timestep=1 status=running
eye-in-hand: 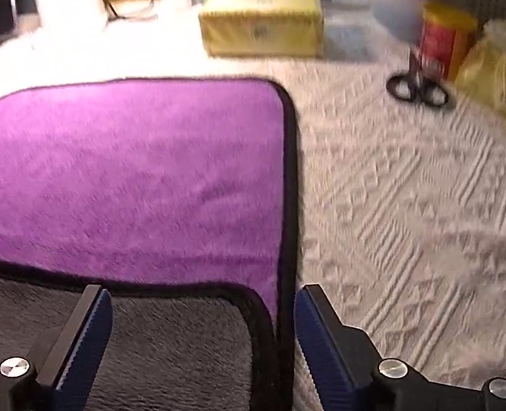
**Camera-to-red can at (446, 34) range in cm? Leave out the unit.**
30.7

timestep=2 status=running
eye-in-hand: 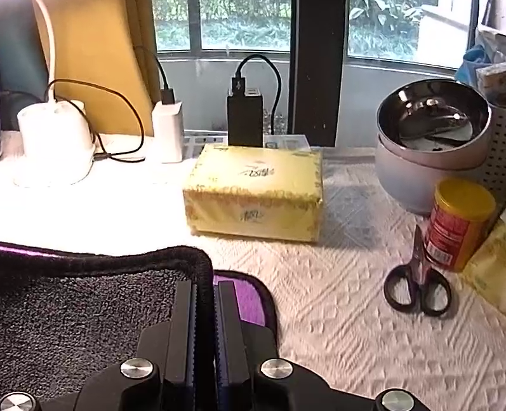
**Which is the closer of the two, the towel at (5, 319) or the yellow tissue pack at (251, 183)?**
towel

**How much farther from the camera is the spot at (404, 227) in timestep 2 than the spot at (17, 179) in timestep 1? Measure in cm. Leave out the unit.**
12.1

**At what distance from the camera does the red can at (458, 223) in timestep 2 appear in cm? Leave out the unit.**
29.2

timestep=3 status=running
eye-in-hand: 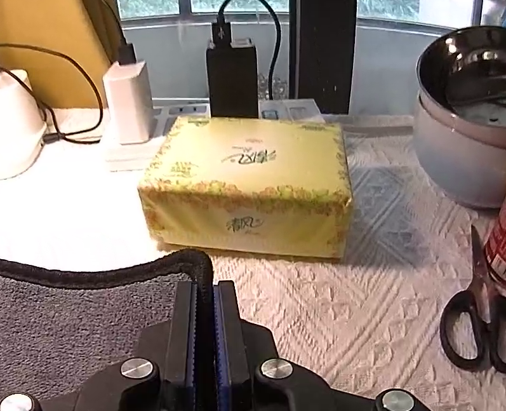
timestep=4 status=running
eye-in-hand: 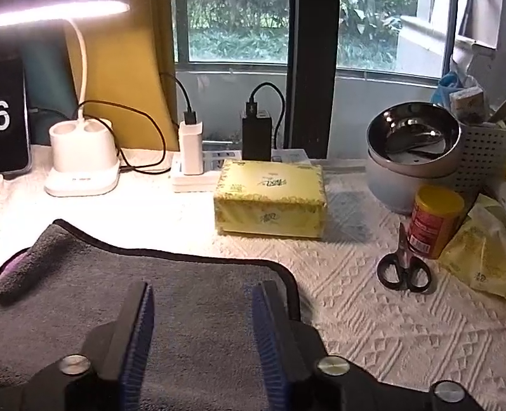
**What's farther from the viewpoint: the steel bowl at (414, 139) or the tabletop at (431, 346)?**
steel bowl

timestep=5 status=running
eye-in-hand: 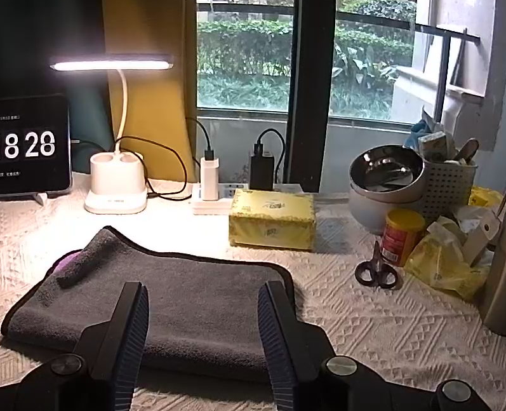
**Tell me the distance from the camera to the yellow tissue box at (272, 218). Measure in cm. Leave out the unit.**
53.6

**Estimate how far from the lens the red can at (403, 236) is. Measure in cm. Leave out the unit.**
50.4

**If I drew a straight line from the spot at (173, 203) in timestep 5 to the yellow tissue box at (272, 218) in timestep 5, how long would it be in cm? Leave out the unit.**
20.6

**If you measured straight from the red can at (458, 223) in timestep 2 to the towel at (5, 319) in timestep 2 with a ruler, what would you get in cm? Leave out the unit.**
32.1

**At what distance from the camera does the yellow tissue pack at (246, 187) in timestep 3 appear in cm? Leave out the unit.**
21.3

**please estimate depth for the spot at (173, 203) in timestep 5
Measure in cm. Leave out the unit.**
66.1

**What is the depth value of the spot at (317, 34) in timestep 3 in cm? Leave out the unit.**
41.6

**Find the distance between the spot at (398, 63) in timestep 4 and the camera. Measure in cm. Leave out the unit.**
231.2

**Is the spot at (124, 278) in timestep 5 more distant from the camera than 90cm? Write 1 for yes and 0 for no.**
0

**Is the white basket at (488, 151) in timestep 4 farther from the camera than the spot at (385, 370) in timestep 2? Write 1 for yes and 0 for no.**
1

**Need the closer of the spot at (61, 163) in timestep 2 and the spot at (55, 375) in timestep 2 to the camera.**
spot at (55, 375) in timestep 2

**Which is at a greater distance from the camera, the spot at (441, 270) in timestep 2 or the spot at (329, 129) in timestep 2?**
spot at (329, 129) in timestep 2

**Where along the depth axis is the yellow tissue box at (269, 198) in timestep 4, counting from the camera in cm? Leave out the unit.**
41.3

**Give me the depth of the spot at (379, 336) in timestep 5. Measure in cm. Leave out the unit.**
39.9

